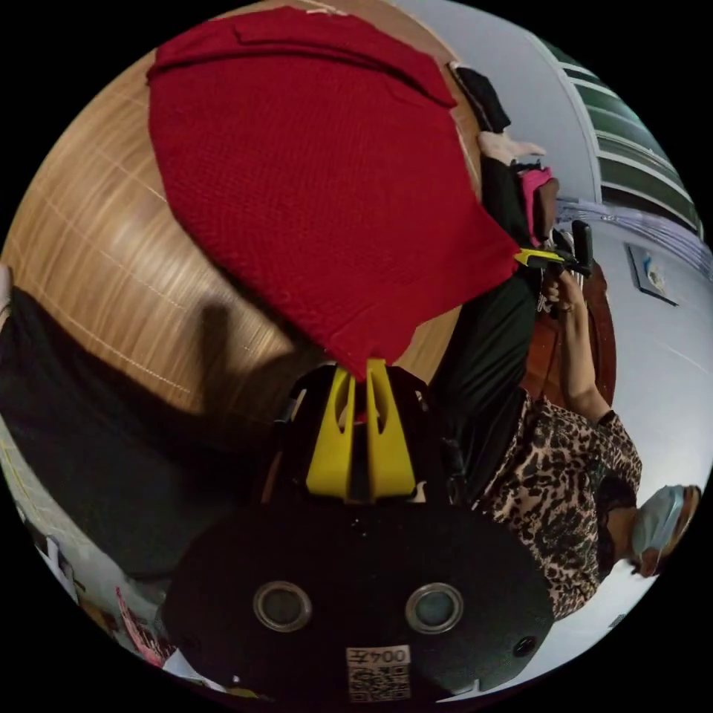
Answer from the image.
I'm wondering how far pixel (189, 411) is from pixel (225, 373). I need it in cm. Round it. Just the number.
6
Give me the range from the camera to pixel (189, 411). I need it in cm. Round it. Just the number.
17
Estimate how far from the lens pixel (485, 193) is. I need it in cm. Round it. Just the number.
44
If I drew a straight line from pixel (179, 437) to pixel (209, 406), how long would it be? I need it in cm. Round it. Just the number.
5
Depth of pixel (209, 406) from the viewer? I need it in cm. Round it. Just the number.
19
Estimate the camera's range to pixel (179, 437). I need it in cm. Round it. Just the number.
17
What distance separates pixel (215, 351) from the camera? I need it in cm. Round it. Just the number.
18
